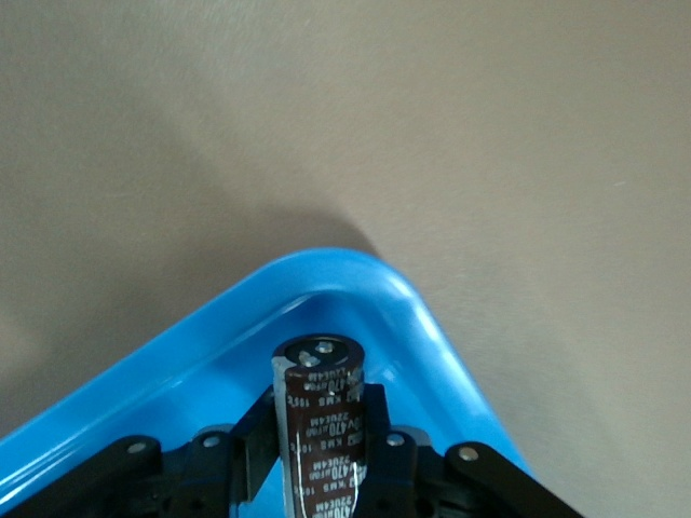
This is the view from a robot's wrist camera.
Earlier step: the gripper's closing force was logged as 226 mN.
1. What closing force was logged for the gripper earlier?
The logged closing force was 226 mN.
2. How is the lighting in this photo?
The light is soft and fairly dim, with a shadow beside the tray and some bright reflections on its rim.
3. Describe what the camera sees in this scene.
Two black gripper fingers with metal screws hold a dark brown cylindrical capacitor with pale printed text. Behind them is the corner of a glossy blue plastic tray. The tray rests on a plain beige-grey surface.
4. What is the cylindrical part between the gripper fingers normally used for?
It is a capacitor, which stores and releases electrical charge in a circuit.
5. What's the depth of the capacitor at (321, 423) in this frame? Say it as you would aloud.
thirteen centimetres
